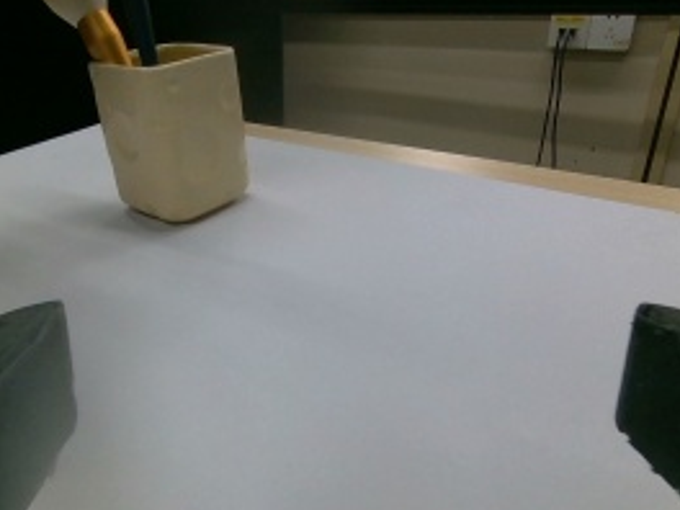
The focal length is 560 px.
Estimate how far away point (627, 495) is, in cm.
18.3
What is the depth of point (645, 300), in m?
0.277
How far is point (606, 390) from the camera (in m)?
0.225
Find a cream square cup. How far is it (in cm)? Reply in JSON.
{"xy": [166, 104], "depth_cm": 35.0}
